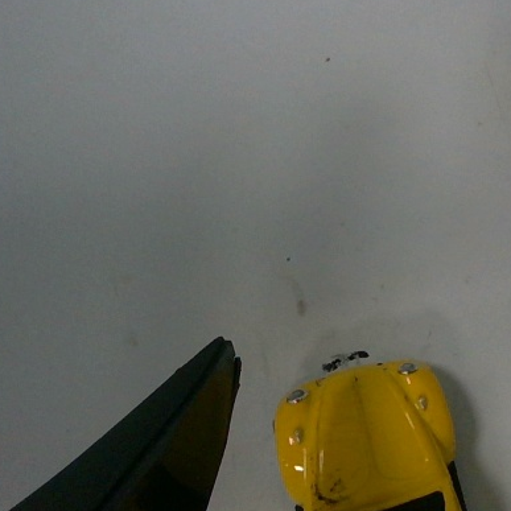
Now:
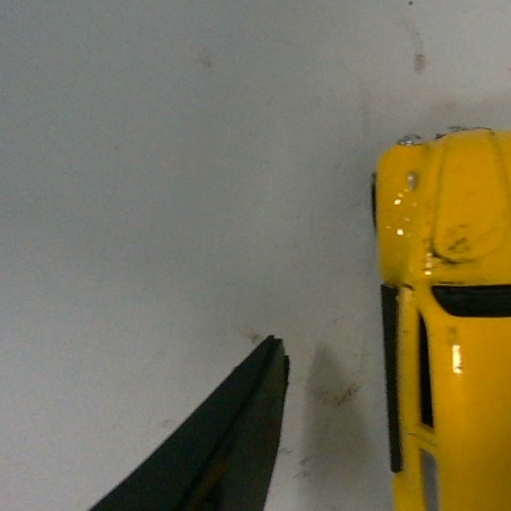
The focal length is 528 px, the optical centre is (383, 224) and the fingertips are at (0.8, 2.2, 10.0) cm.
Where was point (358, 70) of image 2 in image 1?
[254, 323]
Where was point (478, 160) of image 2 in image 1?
[344, 410]
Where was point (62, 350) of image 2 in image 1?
out of view
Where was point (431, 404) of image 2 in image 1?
out of view
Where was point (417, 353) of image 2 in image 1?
out of view
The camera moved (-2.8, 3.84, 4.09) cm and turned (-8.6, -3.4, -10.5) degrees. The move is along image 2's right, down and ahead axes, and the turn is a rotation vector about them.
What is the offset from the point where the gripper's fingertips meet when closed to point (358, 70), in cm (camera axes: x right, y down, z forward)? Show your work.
In image 1: (254, 323)
Lens distortion: small
Corrected for the turn = (254, 323) rotated by (8.6, 3.4, 10.5) degrees = (280, 221)
Disparity in y = 221 - 70 = 151 px
Pixels from centre = 221 - 224 = -3 px
Depth = (focal length * move down - pixels from centre * move ahead) / disparity = (528 * 3.84 - (-3) * 4.09) / 151 = (2027.52 - (-12.27)) / 151 = 2039.79 / 151 = 13.5 cm
Right of the camera = (x - centre x) * depth / focal length = (358 - 383) * 13.5 / 528 = -0.6 cm
Down from the camera = (y - centre y) * depth / focal length = (70 - 224) * 13.5 / 528 = -3.9 cm
Offset = (right, down, depth) - fingertips = (-0.6, -3.9, 13.5) - (0.8, 2.2, 10.0) = (-1.4, -6.1, 3.5) cm
Would the fingertips close on that exact spot? no
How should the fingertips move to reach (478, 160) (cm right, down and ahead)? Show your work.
In image 1: (344, 410)
Lens distortion: small
Corrected for the turn = (344, 410) rotated by (8.6, 3.4, 10.5) degrees = (351, 318)
Disparity in y = 318 - 160 = 158 px
Pixels from centre = 318 - 224 = 94 px
Depth = (focal length * move down - pixels from centre * move ahead) / disparity = (528 * 3.84 - 94 * 4.09) / 158 = (2027.52 - 384.46) / 158 = 1643.06 / 158 = 10.4 cm
Right of the camera = (x - centre x) * depth / focal length = (478 - 383) * 10.4 / 528 = 1.9 cm
Down from the camera = (y - centre y) * depth / focal length = (160 - 224) * 10.4 / 528 = -1.3 cm
Offset = (right, down, depth) - fingertips = (1.9, -1.3, 10.4) - (0.8, 2.2, 10.0) = (1.1, -3.5, 0.4) cm
Would the fingertips close on that exact spot? no
